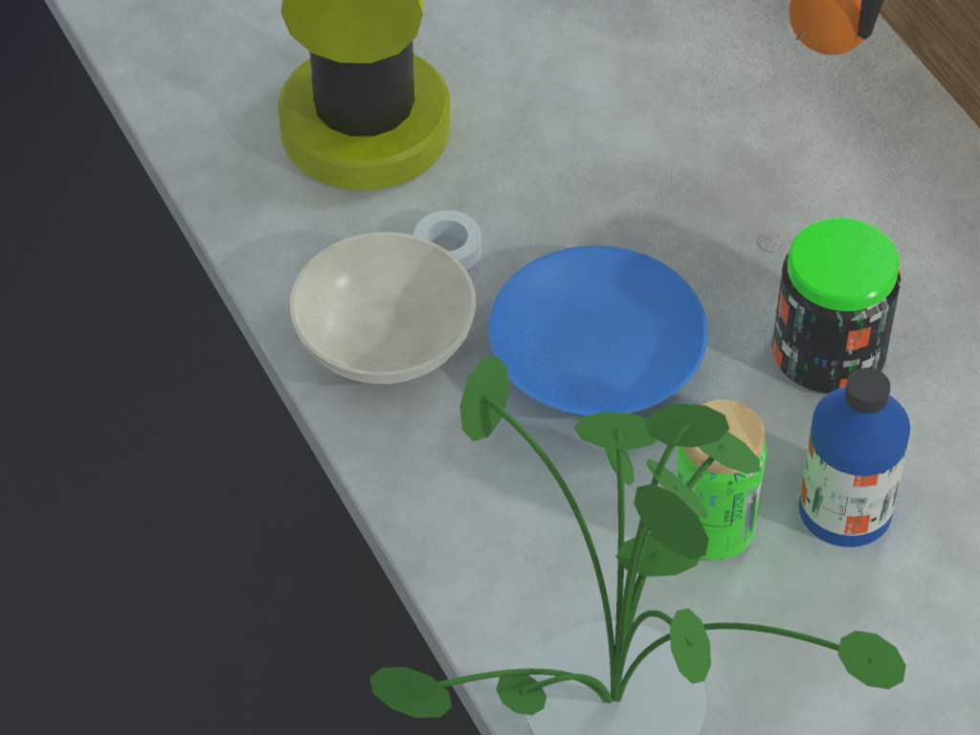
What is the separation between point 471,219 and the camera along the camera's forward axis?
2.036 meters

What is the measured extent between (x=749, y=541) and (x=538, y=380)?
21.0 cm

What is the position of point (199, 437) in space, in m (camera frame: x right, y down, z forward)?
(-0.310, 0.075, 2.780)

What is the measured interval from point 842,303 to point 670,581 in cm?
23.5

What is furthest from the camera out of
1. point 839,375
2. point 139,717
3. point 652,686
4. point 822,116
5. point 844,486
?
point 139,717

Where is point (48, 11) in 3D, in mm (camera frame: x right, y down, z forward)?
(-540, -435, 3183)

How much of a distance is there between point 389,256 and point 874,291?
37.9cm

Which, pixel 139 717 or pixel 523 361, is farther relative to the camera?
pixel 139 717

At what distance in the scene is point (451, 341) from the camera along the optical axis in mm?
1964

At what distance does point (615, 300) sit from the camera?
2002mm

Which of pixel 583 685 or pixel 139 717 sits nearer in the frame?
pixel 583 685

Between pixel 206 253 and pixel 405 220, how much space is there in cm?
15.9

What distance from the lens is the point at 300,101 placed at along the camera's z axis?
6.868 ft

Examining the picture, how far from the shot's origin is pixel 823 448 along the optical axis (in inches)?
70.78

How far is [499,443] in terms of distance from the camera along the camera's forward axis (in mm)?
1925

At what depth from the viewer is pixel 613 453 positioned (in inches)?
61.78

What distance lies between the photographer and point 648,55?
2175mm

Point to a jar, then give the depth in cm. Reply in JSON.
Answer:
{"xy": [835, 303], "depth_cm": 187.1}
